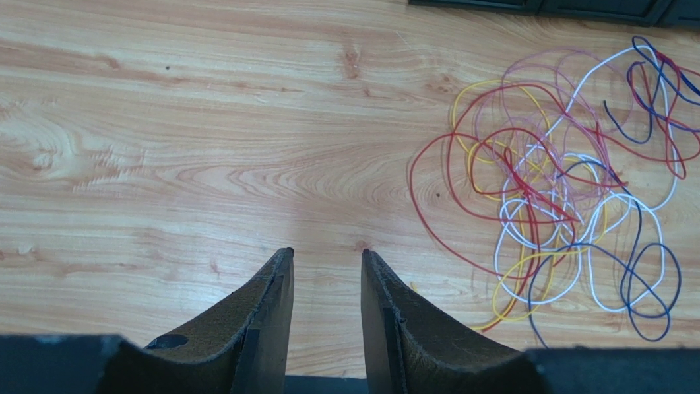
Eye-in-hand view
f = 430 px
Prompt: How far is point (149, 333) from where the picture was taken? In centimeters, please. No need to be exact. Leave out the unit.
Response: 35

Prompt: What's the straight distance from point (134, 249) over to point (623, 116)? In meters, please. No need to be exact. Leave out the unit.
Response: 0.48

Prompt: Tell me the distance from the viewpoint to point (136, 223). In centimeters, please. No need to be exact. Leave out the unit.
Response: 36

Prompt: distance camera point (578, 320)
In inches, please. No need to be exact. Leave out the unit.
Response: 16

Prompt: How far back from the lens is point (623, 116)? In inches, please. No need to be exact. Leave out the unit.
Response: 17

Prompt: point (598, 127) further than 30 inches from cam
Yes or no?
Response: no

